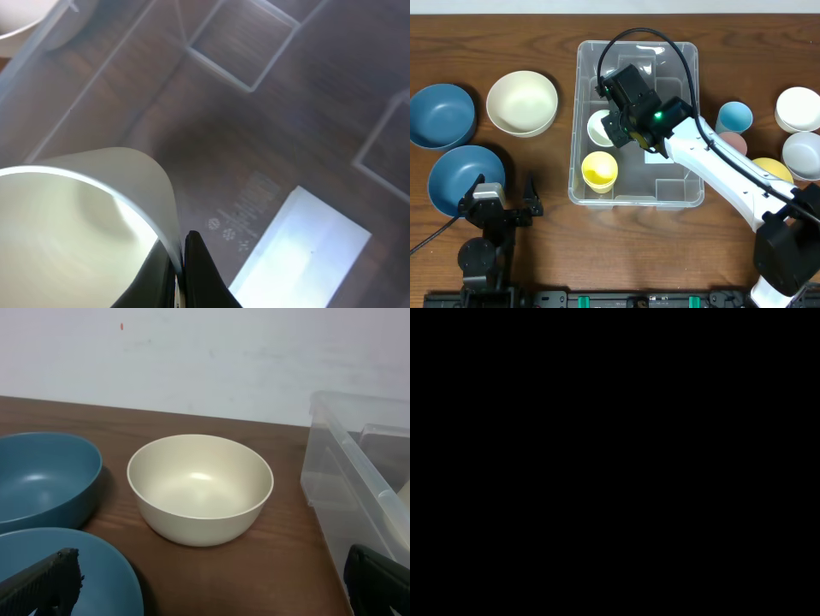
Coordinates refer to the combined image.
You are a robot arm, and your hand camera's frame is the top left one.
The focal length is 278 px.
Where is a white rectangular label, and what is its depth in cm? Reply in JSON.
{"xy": [306, 243], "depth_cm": 22.4}
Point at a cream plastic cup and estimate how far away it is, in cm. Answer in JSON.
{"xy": [33, 231], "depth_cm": 12.5}
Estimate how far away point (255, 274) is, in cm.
22.4
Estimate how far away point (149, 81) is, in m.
0.244
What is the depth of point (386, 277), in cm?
22.1
